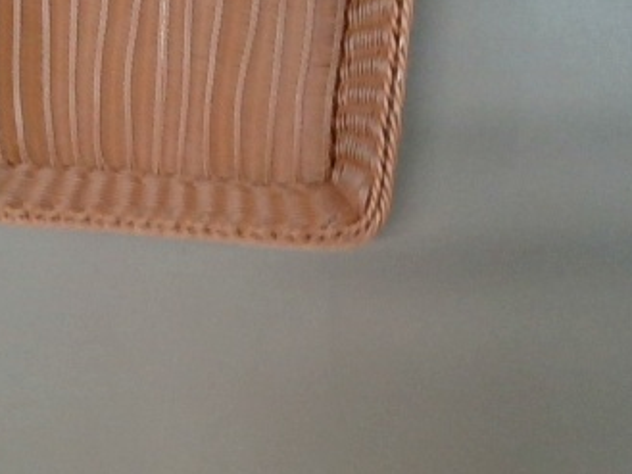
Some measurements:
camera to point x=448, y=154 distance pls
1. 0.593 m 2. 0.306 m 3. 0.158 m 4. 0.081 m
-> 1. 0.593 m
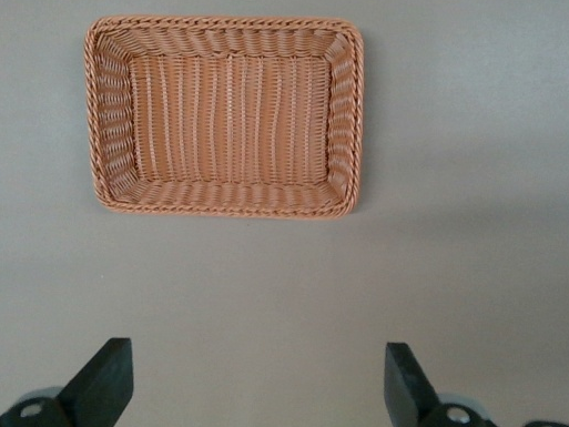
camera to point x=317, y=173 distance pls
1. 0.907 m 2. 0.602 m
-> 2. 0.602 m
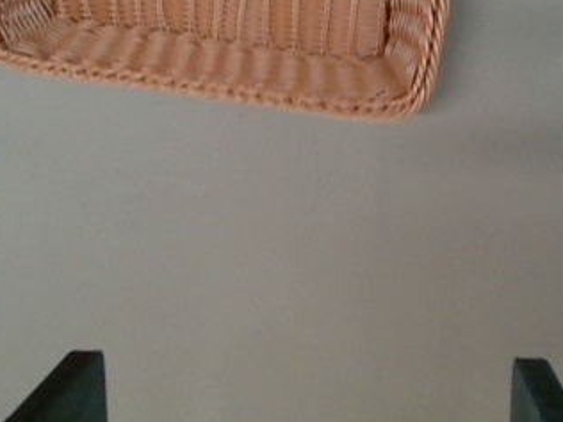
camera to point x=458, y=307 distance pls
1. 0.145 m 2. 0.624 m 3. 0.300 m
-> 2. 0.624 m
